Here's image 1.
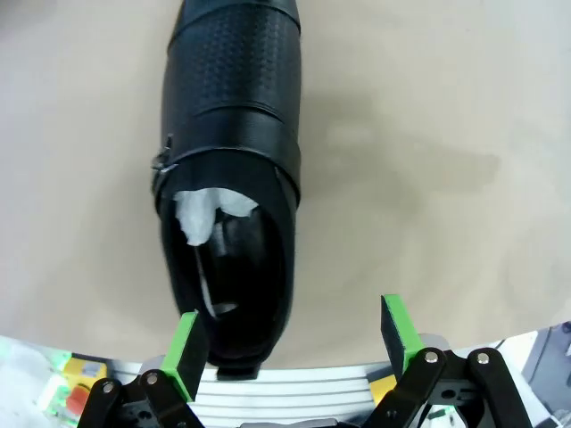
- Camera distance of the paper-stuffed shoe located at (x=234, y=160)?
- About 13.2 cm.
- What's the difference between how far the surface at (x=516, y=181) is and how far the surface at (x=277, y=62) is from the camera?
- About 8.1 cm.
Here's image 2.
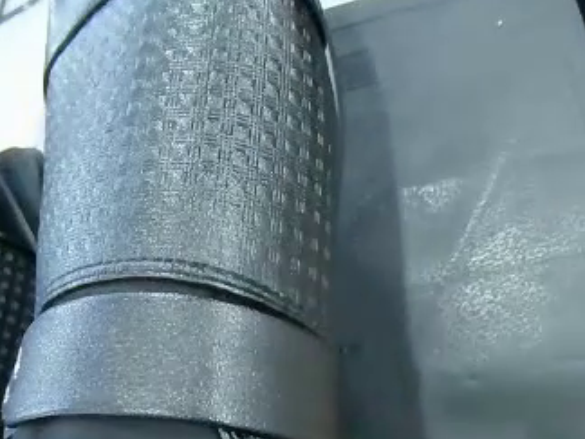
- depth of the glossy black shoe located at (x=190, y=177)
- About 12.0 cm.
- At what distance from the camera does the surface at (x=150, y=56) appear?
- About 13.1 cm.
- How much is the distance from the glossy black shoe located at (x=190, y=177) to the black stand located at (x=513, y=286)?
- About 12.4 cm.
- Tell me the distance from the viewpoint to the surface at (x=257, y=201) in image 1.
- About 13.1 cm.
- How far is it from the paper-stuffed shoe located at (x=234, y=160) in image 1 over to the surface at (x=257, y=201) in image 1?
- About 2.0 cm.
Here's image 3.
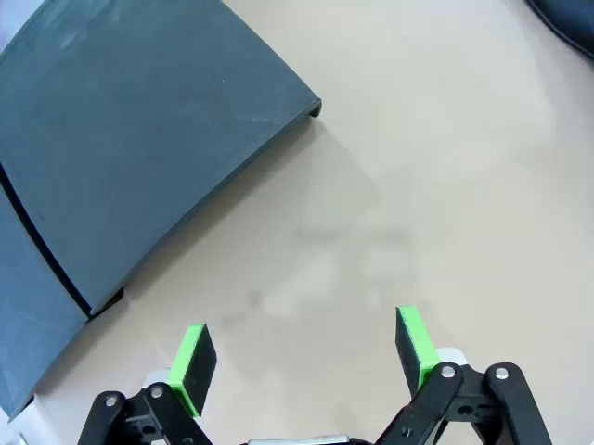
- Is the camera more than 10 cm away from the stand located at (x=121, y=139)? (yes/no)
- Yes.
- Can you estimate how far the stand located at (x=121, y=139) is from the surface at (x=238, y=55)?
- About 9.5 cm.
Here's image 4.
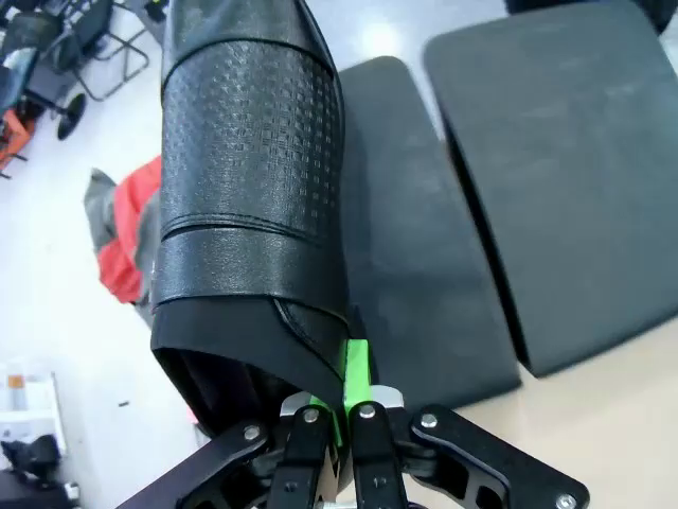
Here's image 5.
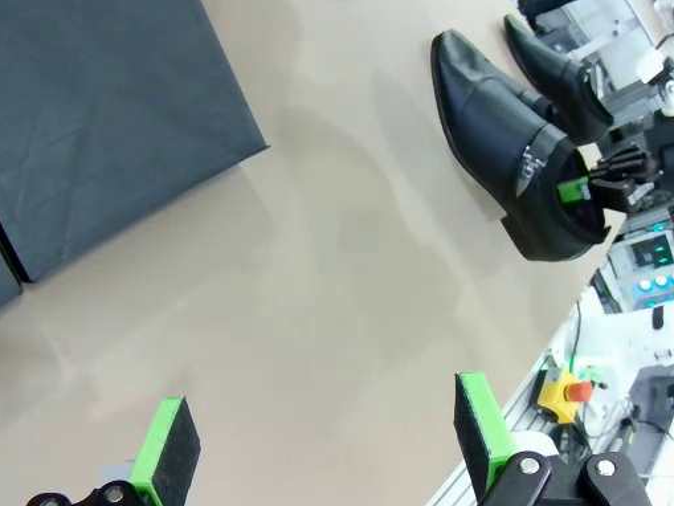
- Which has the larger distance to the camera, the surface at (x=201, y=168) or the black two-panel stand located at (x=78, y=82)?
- The surface at (x=201, y=168).
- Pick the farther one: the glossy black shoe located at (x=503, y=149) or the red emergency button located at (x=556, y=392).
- The red emergency button.
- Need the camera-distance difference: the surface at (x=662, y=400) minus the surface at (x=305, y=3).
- About 208.4 cm.
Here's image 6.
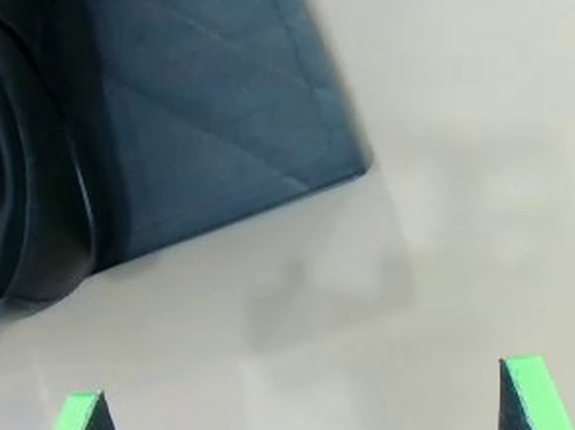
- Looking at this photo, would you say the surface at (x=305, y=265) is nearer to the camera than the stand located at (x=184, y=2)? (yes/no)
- No.
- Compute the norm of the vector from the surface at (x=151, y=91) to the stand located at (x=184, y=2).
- About 4.2 cm.
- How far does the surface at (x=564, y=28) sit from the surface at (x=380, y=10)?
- About 9.6 cm.
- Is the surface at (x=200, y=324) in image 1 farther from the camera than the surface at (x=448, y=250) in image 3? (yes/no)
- No.
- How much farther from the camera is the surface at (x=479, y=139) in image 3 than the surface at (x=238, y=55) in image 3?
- About 4.1 cm.
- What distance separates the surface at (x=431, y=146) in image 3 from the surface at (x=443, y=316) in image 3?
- About 12.8 cm.
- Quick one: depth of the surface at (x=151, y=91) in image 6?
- About 30.8 cm.
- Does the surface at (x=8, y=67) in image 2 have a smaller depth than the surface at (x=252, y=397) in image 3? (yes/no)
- No.
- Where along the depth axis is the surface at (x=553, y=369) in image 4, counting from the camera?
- About 24.0 cm.
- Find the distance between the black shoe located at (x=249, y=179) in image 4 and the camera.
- About 10.9 cm.
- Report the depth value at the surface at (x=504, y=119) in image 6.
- About 34.6 cm.
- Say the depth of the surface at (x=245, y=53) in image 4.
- About 11.4 cm.
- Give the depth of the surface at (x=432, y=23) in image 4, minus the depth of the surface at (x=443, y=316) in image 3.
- 106.9 cm.
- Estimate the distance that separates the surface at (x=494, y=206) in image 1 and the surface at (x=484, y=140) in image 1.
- About 6.0 cm.
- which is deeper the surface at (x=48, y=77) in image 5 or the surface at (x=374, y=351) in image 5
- The surface at (x=374, y=351) in image 5.
